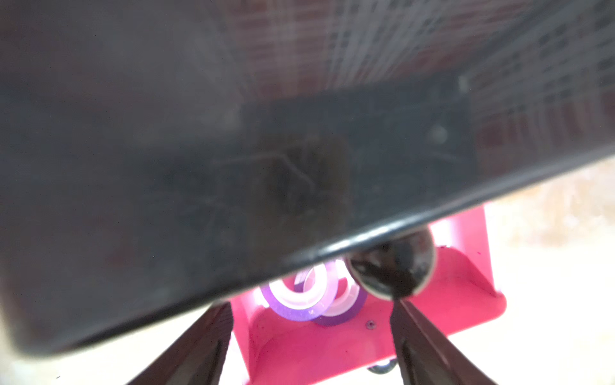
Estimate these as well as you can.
Operator: which is nearer, the point at (116, 344) or the point at (212, 352)
a: the point at (116, 344)
b: the point at (212, 352)
Robot: b
Operator: Pick the nearer of the point at (410, 357) and the point at (507, 284).
a: the point at (507, 284)
b: the point at (410, 357)
Robot: b
Operator: So how far is the point at (207, 357) from the point at (507, 284)?
a: 29.1 cm
b: 19.8 cm
Robot: a
Operator: I wonder if the point at (512, 244) is further away from the camera than the point at (207, 357).
a: Yes
b: No
Robot: a
